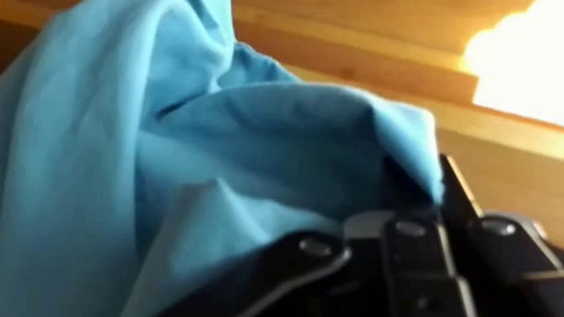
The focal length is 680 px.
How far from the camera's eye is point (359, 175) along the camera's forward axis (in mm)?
158

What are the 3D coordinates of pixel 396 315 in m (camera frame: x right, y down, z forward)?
(0.016, 0.022, 0.096)

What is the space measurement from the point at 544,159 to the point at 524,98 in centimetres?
18.8

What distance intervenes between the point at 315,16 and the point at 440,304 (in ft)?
1.476

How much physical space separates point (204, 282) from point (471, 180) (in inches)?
10.62

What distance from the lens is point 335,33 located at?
20.84 inches

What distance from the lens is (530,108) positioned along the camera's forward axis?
51.3 cm

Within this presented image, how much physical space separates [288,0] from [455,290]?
17.59 inches

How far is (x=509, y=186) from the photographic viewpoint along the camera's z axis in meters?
0.362

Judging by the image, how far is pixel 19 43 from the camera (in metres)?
0.400

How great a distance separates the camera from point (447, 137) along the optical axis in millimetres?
347

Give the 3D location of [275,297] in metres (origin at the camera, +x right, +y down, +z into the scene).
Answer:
(-0.001, 0.021, 0.107)

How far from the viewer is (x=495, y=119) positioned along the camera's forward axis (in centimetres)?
34.8

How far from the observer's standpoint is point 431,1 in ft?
1.578

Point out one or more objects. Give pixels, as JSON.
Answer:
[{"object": "cloth", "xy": [43, 212]}]
